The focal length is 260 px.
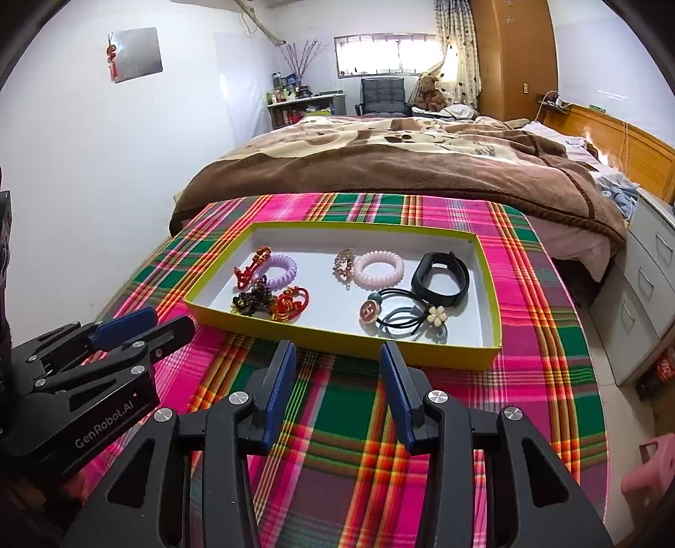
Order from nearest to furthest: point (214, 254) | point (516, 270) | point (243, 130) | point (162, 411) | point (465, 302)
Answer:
point (162, 411)
point (465, 302)
point (516, 270)
point (214, 254)
point (243, 130)

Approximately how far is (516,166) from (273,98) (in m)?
2.518

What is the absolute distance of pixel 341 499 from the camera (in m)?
0.119

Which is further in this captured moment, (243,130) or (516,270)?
(243,130)

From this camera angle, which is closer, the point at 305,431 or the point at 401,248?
the point at 305,431

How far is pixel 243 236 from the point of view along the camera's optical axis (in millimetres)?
311

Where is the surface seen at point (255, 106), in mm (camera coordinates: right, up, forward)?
(-777, 1731, 2018)

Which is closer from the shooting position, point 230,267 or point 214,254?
point 230,267

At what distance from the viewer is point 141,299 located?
0.944ft

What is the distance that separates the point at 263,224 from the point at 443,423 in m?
0.312

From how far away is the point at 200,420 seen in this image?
0.069 metres

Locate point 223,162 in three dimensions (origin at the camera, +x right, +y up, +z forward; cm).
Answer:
(-42.7, 46.2, 84.8)

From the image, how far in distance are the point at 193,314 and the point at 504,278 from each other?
32.9 cm

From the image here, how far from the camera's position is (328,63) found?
2.095 meters

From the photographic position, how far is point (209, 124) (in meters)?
1.548

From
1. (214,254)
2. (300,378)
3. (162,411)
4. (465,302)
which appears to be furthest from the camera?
(214,254)

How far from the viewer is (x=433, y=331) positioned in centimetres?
20.5

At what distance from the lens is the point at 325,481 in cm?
13.0

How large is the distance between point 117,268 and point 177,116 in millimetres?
1068

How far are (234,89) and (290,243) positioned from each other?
228.3cm

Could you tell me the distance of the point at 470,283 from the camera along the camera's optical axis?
0.789 ft

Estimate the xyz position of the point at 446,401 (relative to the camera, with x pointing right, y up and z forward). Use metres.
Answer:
(0.037, -0.039, 0.074)
